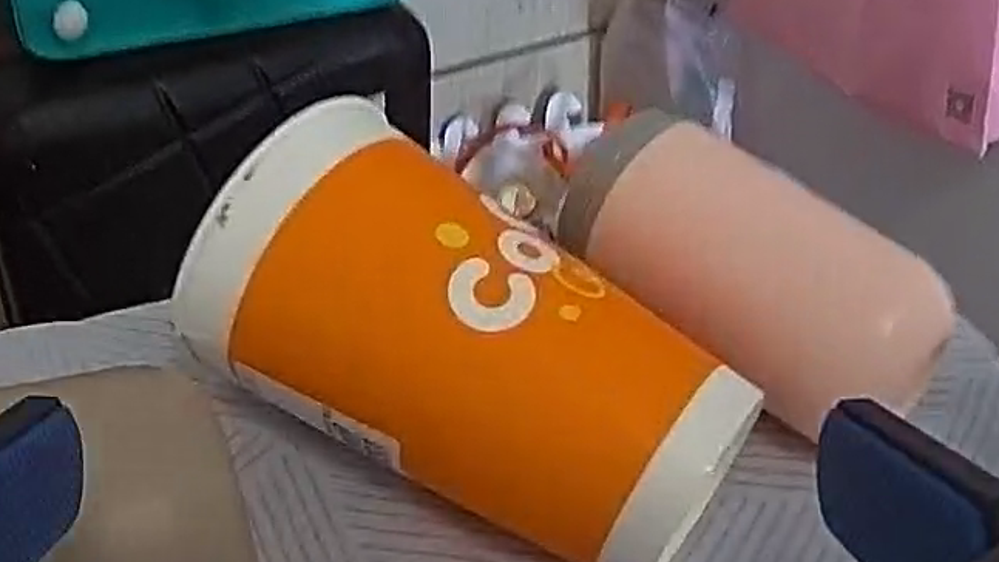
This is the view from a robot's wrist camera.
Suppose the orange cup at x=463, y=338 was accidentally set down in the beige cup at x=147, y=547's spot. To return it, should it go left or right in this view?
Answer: right
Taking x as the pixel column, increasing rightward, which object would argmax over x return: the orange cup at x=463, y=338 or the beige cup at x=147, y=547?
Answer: the orange cup
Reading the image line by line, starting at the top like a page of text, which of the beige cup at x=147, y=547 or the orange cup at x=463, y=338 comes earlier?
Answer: the orange cup
